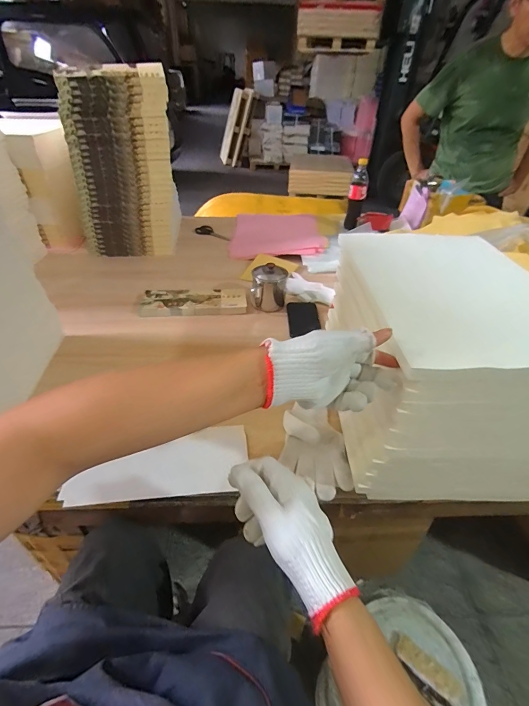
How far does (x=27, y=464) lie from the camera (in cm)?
24.7

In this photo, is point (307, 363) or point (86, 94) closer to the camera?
point (307, 363)

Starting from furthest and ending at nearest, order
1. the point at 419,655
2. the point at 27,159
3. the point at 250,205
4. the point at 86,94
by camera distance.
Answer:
the point at 250,205
the point at 27,159
the point at 86,94
the point at 419,655

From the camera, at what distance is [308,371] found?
317 millimetres

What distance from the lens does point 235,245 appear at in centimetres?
120.3

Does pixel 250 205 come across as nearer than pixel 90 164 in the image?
No

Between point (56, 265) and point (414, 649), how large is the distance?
1309 millimetres

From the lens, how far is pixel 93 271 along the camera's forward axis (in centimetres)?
107.1

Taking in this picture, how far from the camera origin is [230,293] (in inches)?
36.39

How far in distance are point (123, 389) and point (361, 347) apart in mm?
216

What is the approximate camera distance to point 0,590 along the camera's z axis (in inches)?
43.50

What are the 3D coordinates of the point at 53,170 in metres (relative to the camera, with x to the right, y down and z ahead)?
(-0.638, -0.551, 1.050)

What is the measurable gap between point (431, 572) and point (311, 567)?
1154mm

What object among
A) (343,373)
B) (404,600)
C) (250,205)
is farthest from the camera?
(250,205)

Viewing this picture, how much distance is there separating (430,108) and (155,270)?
4.588 feet

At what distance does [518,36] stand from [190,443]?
179.8 cm

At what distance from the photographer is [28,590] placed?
3.674 ft

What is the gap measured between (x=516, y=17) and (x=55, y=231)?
176.9 cm

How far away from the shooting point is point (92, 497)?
489 mm

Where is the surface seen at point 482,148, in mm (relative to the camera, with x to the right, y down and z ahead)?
(926, -868, 1473)

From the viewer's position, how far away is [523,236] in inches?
39.61

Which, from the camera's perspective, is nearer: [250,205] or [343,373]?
[343,373]

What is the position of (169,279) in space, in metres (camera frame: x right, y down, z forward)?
(-0.278, -0.213, 1.015)
